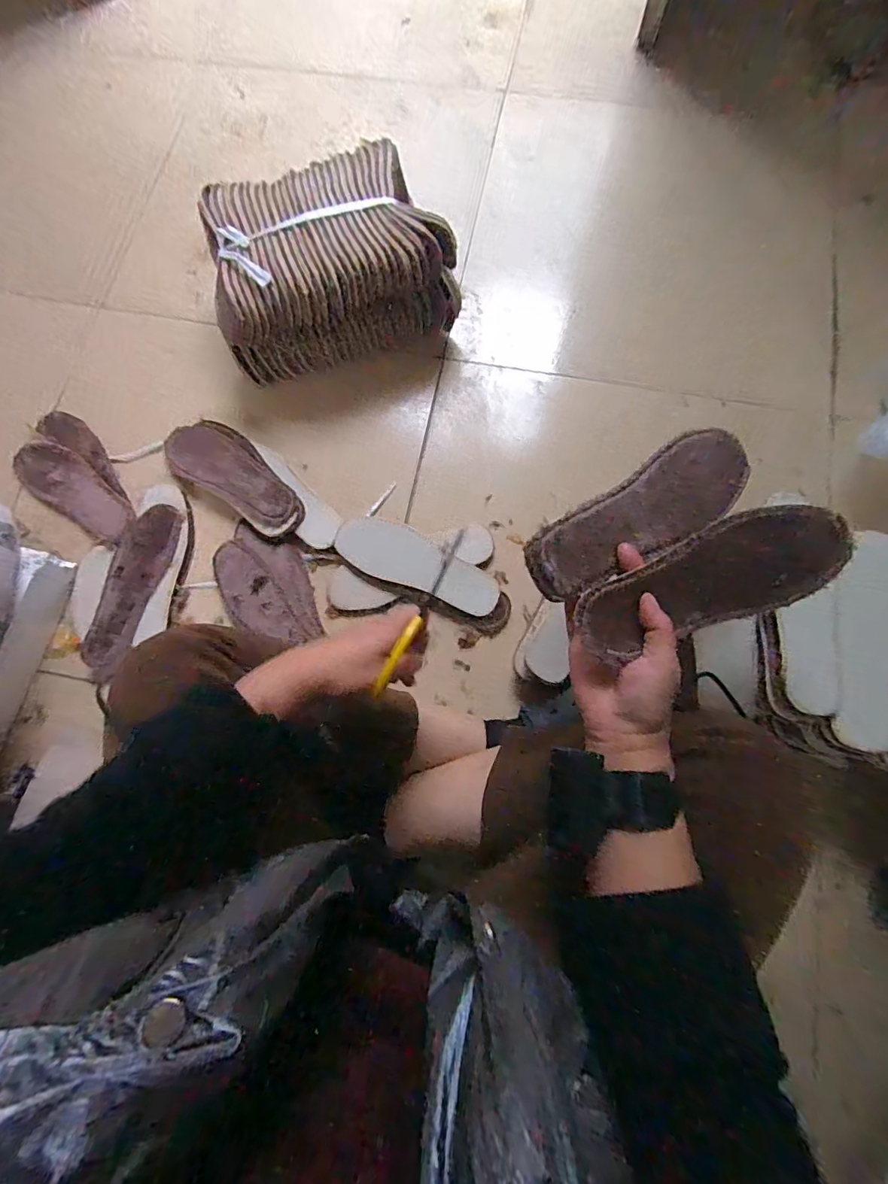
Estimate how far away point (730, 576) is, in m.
0.37
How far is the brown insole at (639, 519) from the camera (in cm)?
39.7
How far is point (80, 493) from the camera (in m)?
0.74
